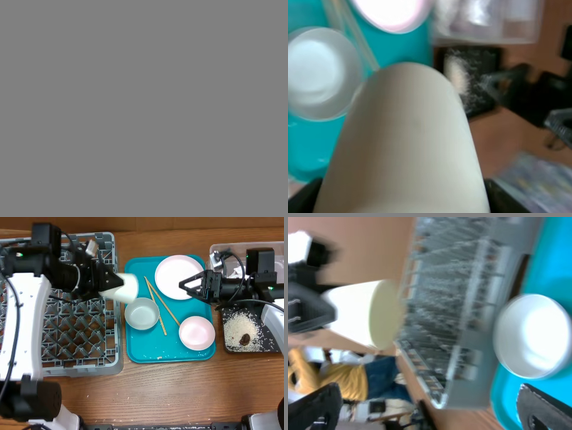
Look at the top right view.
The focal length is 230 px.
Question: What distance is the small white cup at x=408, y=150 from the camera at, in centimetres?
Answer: approx. 7.2 centimetres

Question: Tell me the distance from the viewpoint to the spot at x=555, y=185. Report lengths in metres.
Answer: approx. 0.969 metres

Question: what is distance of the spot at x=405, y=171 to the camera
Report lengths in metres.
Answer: approx. 0.066 metres

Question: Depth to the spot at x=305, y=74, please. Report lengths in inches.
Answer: approx. 11.9 inches

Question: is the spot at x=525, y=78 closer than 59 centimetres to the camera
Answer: yes

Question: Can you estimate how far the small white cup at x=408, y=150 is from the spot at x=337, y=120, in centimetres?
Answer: approx. 31.6 centimetres

